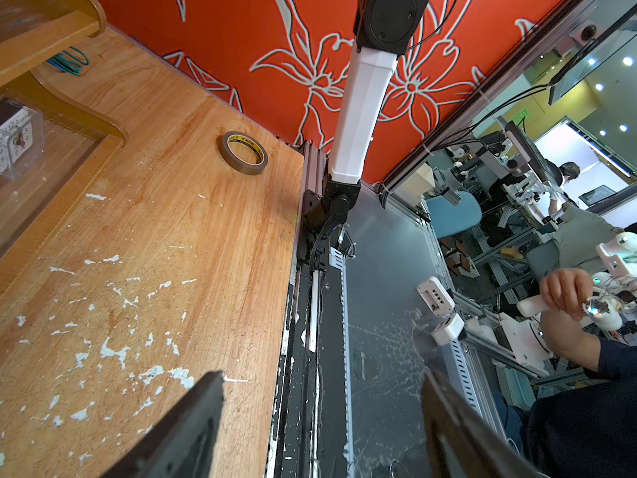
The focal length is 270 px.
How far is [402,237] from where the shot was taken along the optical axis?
0.81m

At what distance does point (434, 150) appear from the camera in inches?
30.11

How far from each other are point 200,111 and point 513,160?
810 mm

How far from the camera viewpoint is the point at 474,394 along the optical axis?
60.7 cm

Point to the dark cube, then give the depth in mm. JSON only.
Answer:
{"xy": [2, 138], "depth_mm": 255}

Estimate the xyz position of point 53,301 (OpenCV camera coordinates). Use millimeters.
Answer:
(-264, 58, 269)

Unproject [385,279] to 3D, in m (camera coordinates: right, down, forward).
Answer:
(0.160, 0.090, 0.639)

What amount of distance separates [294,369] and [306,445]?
0.08m

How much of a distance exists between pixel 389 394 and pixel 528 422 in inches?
23.28

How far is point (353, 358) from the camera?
0.46 m

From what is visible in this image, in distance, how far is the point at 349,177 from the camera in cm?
44.6

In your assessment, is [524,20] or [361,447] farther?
[524,20]

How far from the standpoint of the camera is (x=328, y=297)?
1.629 feet

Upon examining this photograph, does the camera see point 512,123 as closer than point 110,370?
No

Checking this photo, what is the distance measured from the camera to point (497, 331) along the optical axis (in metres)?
0.84

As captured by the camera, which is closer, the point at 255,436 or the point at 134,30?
the point at 255,436

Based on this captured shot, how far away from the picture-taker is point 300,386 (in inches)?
14.87

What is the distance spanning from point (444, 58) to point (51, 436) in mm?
854
